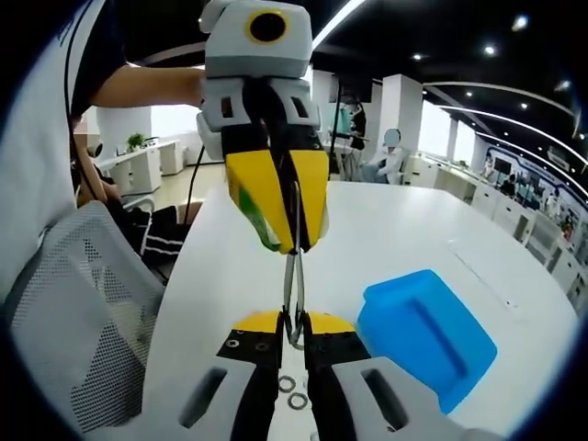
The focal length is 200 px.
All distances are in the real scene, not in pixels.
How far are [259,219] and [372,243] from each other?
0.336 metres

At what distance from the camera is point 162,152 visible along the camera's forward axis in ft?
9.984

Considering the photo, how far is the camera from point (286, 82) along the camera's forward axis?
11.7cm

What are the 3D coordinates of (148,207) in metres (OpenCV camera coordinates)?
(-0.817, -0.098, 0.852)

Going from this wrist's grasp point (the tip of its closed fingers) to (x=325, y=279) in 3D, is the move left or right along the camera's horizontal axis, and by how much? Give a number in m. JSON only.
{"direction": "right", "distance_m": 0.040}

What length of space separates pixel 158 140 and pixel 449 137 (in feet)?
25.169

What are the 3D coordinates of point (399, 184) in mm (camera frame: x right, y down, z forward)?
(1296, -508, 2143)

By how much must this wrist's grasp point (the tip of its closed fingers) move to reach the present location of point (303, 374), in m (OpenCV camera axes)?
(0.004, 0.085, 0.024)

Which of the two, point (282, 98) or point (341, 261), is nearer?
point (282, 98)

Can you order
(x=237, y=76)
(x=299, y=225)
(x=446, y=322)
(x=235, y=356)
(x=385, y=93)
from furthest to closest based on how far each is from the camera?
(x=385, y=93) → (x=446, y=322) → (x=237, y=76) → (x=299, y=225) → (x=235, y=356)

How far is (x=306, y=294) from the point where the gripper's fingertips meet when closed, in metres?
0.126

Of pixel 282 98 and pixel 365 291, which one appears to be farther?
pixel 365 291

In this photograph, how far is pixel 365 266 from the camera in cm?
30.3

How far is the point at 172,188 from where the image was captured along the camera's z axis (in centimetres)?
267.3

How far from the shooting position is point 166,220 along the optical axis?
0.783m

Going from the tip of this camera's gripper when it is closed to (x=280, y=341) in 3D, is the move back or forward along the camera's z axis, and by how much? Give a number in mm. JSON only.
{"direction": "back", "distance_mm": 47}

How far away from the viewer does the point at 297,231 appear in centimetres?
8.2

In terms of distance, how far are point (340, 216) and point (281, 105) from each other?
381mm

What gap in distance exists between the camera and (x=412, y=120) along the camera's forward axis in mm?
3310

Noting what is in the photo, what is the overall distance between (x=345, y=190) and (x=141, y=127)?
4986mm

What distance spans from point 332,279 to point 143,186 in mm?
3494

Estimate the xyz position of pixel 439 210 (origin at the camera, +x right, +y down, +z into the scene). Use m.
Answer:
(0.538, -0.052, 0.578)

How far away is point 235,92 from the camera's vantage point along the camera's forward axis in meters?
0.101

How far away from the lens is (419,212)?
53.8cm

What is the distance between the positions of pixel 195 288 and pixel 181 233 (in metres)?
0.581

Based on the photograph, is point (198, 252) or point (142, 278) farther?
point (198, 252)

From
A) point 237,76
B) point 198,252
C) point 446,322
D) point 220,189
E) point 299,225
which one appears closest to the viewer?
point 299,225
